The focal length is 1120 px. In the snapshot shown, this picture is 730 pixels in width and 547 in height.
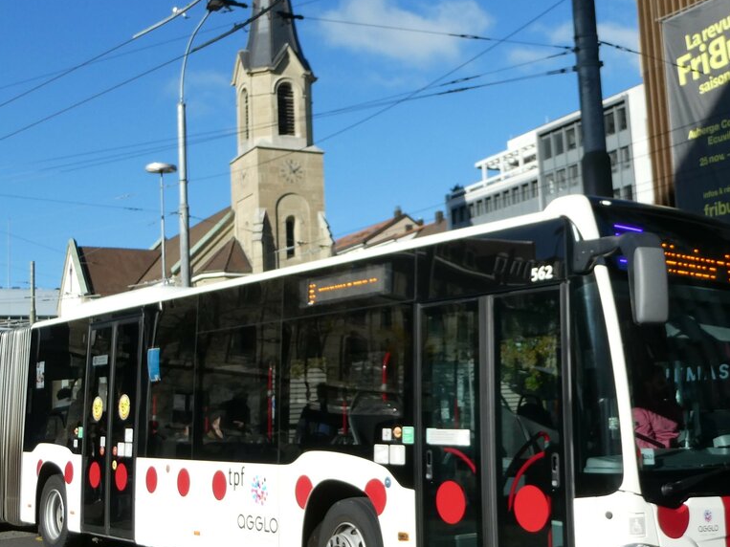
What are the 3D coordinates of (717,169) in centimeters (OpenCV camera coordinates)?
(1283, -379, 4123)

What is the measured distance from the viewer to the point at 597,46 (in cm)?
1138

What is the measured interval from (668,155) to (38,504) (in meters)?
35.2

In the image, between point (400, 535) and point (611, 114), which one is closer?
point (400, 535)

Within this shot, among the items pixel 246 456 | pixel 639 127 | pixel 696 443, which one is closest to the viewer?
pixel 696 443

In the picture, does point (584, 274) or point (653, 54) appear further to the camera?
point (653, 54)

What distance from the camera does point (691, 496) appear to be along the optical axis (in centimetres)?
667

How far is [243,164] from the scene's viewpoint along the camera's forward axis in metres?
72.3

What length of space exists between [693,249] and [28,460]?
939 centimetres

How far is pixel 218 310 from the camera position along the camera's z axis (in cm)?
1068

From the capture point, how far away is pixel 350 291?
8.95 metres

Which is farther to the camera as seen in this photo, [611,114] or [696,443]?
[611,114]

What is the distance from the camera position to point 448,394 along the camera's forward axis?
25.7ft

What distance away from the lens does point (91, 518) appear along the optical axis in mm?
12397

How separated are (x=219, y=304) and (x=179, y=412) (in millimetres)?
1279

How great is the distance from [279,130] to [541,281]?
215 feet

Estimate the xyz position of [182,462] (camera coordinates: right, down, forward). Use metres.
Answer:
(-1.80, 1.86, 11.03)

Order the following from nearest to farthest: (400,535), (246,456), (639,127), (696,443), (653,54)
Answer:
(696,443) < (400,535) < (246,456) < (653,54) < (639,127)

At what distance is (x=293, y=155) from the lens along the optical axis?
71.4 metres

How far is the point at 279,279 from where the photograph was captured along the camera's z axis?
984cm

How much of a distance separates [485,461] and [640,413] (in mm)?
1209

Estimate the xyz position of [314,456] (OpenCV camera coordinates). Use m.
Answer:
(-0.41, 1.48, 9.11)

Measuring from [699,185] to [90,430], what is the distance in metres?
33.5
